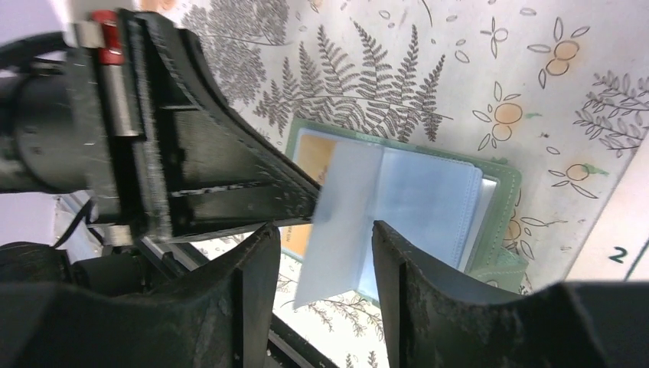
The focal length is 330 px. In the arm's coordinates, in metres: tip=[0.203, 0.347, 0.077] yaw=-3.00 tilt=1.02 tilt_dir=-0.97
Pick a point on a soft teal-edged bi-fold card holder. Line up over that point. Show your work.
Soft teal-edged bi-fold card holder: pixel (413, 189)
Where the gripper would land: (388, 217)
Gap right in the image ~ 0.016 m
Gap up in the image ~ 0.017 m
Image right, in the arm's axes = (cos(yaw), sin(yaw)) = (cos(-3.00), sin(-3.00)) = (-0.990, -0.141)
Image up, in the arm's axes = (-sin(yaw), cos(yaw)) = (0.141, -0.990)
Move = gap right * image right + gap up * image up = 0.016 * (-0.990, -0.141) + 0.017 * (0.141, -0.990) = (-0.013, -0.019) m
Goal = tip + move = (0.203, 0.347) + (-0.013, -0.019) = (0.190, 0.328) m
Length of the move = sqrt((-0.013)**2 + (-0.019)**2) = 0.023 m
Lined up before the move (within 0.02 m)? 0.023 >= 0.02, so no
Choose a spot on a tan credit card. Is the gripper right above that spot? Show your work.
Tan credit card: pixel (316, 147)
Where the gripper would land: (388, 217)
Gap right in the image ~ -0.055 m
Gap up in the image ~ 0.046 m
Image right, in the arm's axes = (cos(yaw), sin(yaw)) = (cos(-3.00), sin(-3.00)) = (-0.990, -0.141)
Image up, in the arm's axes = (-sin(yaw), cos(yaw)) = (0.141, -0.990)
Move = gap right * image right + gap up * image up = -0.055 * (-0.990, -0.141) + 0.046 * (0.141, -0.990) = (0.061, -0.038) m
Goal = tip + move = (0.203, 0.347) + (0.061, -0.038) = (0.264, 0.309) m
Length of the move = sqrt(0.061**2 + (-0.038)**2) = 0.072 m
Lined up (within 0.02 m)? 0.072 >= 0.02, so no
